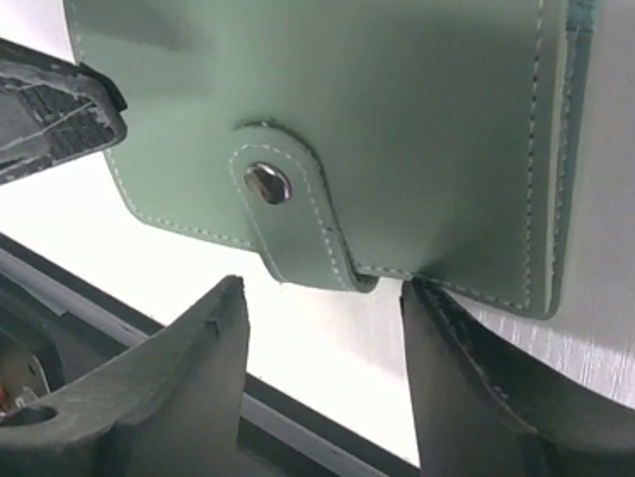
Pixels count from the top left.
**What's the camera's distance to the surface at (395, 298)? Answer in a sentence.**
Along the camera's viewing axis, the surface at (395, 298) is 15.6 cm out.

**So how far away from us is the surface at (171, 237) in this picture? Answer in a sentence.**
Relative to the camera, the surface at (171, 237) sits at a depth of 20.3 cm.

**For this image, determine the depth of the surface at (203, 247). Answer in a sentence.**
Along the camera's viewing axis, the surface at (203, 247) is 19.6 cm out.

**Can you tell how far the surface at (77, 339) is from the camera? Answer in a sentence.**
The range from the camera to the surface at (77, 339) is 28.7 cm.

